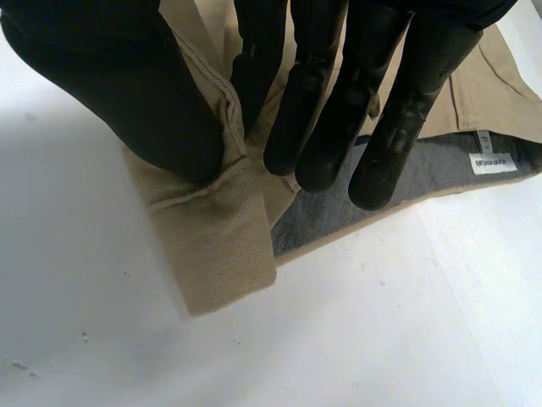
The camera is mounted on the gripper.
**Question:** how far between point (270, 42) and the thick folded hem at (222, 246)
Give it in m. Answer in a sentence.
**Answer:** distance from point (270, 42) to the thick folded hem at (222, 246) is roughly 0.084 m

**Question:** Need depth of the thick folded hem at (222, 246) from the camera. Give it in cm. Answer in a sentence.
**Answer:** Measured from the camera, the thick folded hem at (222, 246) is 11.9 cm away.

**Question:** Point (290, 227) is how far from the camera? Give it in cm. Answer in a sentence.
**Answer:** Point (290, 227) has a depth from the camera of 15.9 cm.

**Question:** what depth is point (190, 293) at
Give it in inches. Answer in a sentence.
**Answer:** The depth of point (190, 293) is 5.0 in.

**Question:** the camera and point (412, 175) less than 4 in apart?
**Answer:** no

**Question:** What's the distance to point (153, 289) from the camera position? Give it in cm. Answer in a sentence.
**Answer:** Point (153, 289) is at a depth of 12.6 cm.

